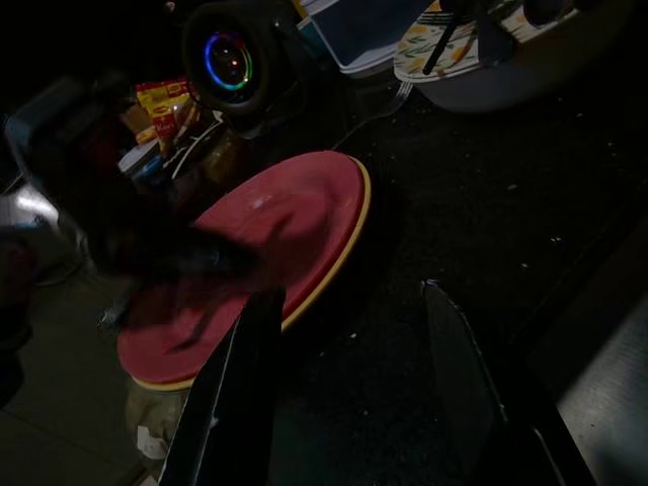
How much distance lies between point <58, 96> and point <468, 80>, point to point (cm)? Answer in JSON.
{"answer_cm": 22.4}

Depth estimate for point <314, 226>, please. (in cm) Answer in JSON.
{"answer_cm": 27.4}

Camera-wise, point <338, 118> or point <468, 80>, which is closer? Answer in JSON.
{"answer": "point <468, 80>"}

